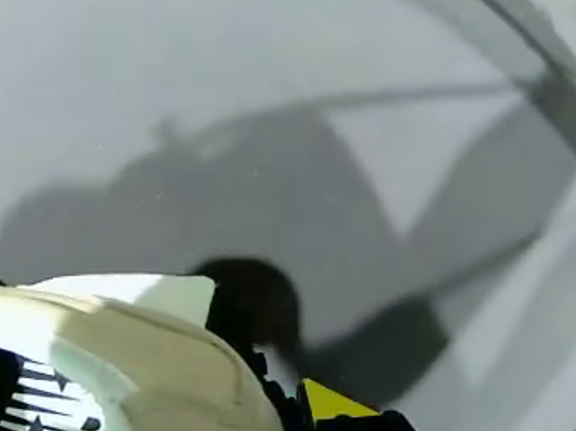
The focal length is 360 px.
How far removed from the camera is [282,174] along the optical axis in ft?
0.67

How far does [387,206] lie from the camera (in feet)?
0.72

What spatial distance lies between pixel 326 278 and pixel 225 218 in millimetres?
66

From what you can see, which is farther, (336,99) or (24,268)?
(336,99)

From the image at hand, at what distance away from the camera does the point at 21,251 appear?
0.530 ft

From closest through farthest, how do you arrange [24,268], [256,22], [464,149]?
[24,268]
[256,22]
[464,149]

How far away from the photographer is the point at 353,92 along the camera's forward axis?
0.737 ft

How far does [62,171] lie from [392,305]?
0.21m

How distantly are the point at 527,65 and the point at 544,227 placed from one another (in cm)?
16.8

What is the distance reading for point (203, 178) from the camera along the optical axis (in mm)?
194

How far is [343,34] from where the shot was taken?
229 millimetres

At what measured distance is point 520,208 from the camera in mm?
255

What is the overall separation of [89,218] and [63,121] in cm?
6.2

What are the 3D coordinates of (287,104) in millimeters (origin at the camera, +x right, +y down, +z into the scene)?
(-1, -67, 212)

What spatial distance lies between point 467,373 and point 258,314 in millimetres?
165

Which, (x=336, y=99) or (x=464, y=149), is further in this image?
(x=464, y=149)

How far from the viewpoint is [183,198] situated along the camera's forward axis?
190 millimetres

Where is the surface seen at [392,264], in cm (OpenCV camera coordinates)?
(6.5, 3.0, 21.6)

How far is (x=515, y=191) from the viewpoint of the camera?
25.5 cm

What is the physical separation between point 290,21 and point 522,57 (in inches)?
9.72

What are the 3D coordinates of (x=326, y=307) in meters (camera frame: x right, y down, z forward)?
(0.022, 0.053, 0.202)

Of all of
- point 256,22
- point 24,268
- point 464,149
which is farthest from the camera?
point 464,149

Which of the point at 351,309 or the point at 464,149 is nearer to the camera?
the point at 351,309
